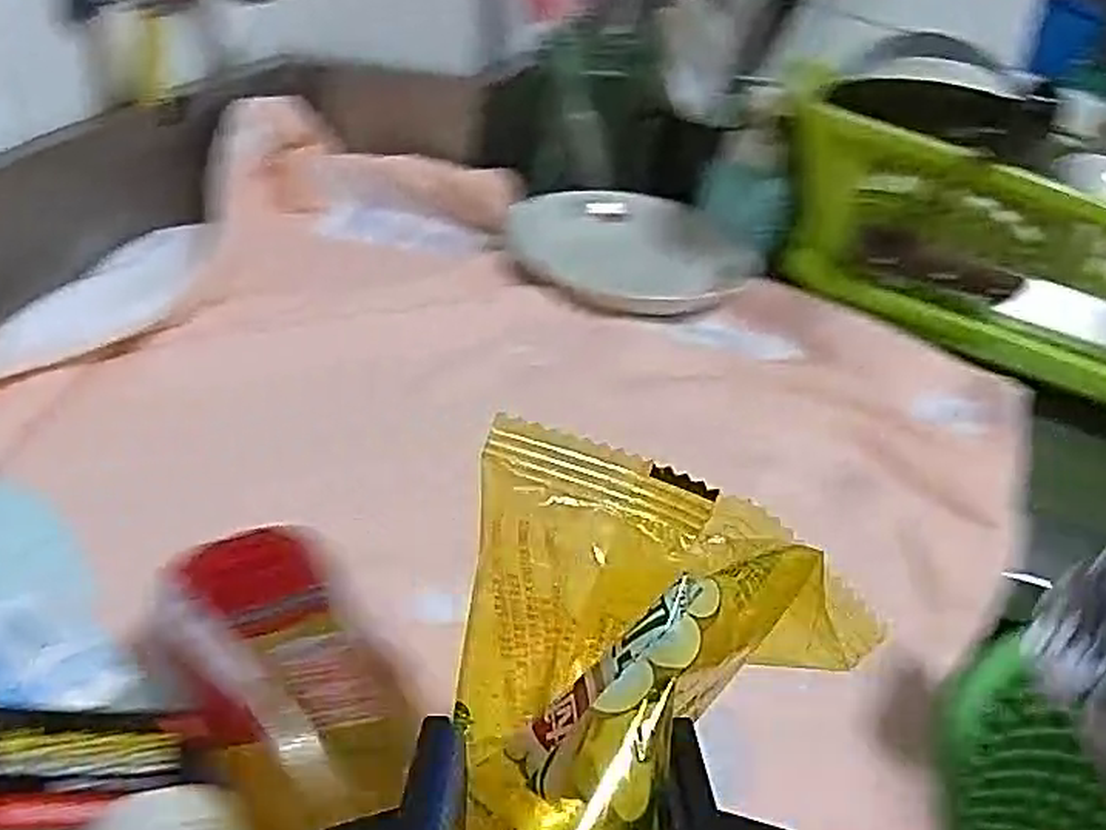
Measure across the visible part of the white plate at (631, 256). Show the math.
Physical size ≈ 18.7 cm
Edges: (504, 236), (755, 272)
Apparent size = √((755 - 504)² + (272 - 236)²) = 254 px
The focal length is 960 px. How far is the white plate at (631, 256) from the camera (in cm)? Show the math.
Distance from the camera = focal length × physical size / apparent size = 960 × 18.7 / 254 = 70.7 cm
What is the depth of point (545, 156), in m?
0.770
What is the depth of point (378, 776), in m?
0.238
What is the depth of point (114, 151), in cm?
51.9
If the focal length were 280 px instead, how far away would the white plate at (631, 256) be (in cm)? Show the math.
Distance from the camera = focal length × physical size / apparent size = 280 × 18.7 / 254 = 20.6 cm
